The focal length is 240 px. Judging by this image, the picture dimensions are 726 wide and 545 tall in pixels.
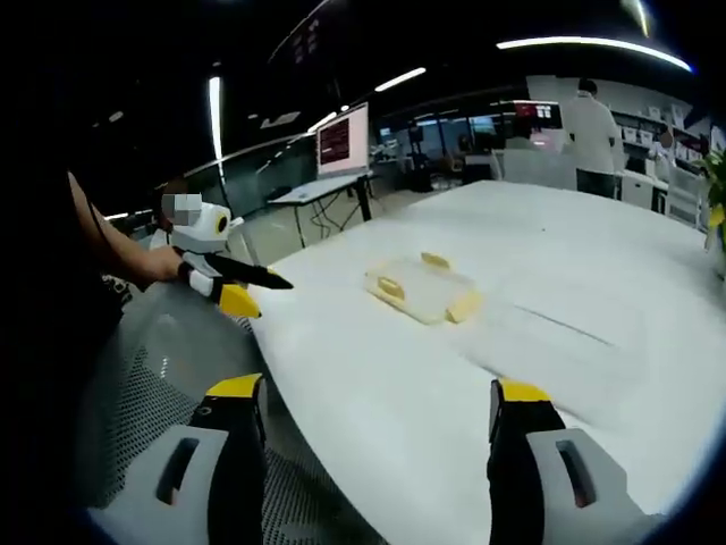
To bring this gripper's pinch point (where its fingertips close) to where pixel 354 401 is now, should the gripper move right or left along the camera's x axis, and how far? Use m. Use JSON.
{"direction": "left", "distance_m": 0.029}

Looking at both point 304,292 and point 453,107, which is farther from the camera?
point 453,107

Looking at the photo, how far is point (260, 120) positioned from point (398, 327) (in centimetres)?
574.2

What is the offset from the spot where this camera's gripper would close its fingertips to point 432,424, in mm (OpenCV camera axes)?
(41, 72, 48)

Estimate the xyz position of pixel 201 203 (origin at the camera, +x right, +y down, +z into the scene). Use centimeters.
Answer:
(-22.7, -9.7, 25.0)

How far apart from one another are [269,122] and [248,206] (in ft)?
6.618

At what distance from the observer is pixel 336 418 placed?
20.0cm

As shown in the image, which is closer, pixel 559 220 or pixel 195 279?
pixel 195 279

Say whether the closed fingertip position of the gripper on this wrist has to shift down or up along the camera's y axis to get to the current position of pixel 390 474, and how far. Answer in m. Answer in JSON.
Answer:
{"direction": "down", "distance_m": 0.100}

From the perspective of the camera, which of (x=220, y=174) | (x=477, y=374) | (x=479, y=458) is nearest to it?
(x=479, y=458)

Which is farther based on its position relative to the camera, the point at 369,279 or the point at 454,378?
the point at 369,279

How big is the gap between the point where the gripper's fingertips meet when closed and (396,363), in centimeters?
12.7

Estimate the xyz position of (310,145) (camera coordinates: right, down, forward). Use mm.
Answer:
(-1398, -2957, 4758)

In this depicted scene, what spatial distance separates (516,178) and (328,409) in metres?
1.491

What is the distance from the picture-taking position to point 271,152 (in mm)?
4647

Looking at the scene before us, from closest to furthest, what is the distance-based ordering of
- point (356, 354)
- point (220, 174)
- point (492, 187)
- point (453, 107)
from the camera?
point (356, 354) < point (492, 187) < point (453, 107) < point (220, 174)

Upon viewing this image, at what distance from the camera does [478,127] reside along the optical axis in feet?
12.653

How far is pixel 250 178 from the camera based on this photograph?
4.632m

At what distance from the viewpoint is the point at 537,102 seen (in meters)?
1.845

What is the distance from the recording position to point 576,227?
0.422 metres

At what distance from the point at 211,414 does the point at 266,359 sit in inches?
9.76

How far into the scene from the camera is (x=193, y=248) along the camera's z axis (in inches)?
9.47

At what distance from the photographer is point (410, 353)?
256 mm

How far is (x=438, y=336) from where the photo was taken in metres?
0.268

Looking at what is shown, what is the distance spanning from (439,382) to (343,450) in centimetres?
11.2

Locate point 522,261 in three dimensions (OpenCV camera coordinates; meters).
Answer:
(0.260, -0.026, 0.358)

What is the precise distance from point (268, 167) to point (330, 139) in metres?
4.852
